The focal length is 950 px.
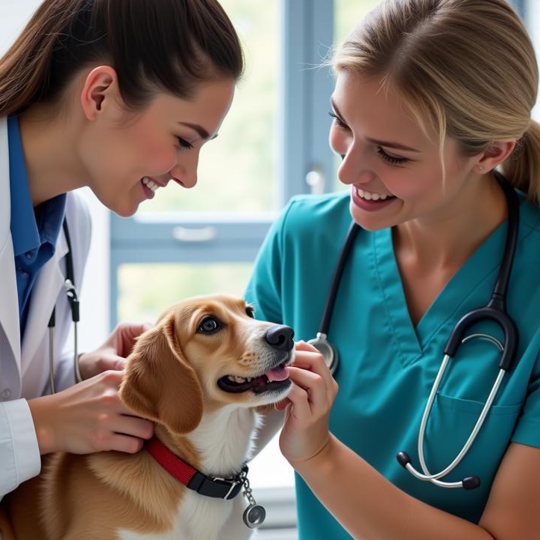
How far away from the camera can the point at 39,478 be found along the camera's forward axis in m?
1.33

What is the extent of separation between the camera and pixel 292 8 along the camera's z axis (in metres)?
3.29

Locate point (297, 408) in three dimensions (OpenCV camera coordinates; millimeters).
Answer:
(36, 183, 1247)

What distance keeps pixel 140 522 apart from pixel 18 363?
0.92 feet

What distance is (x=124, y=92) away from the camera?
1.30 meters

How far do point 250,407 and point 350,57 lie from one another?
56cm

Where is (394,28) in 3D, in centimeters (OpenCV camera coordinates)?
(19, -37, 146)

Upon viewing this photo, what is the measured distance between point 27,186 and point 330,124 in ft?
6.88

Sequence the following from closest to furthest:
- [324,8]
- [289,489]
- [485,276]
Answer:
[485,276]
[289,489]
[324,8]

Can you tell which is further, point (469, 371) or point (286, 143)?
point (286, 143)

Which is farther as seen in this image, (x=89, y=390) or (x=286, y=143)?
(x=286, y=143)

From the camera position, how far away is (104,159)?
134 centimetres

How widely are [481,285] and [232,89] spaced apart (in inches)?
19.6

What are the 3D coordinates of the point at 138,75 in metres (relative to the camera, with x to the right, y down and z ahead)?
(-0.18, -0.27, 1.31)

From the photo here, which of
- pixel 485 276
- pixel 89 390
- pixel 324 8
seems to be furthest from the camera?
pixel 324 8

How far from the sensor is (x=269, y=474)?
9.01 ft

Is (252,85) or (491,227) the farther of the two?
(252,85)

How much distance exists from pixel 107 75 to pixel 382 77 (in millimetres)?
414

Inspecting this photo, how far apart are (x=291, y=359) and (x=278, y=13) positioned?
2.28 m

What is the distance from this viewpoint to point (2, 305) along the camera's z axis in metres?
1.26

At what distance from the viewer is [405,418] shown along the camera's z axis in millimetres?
1475

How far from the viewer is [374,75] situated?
1.44 m

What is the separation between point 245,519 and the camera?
4.16 ft
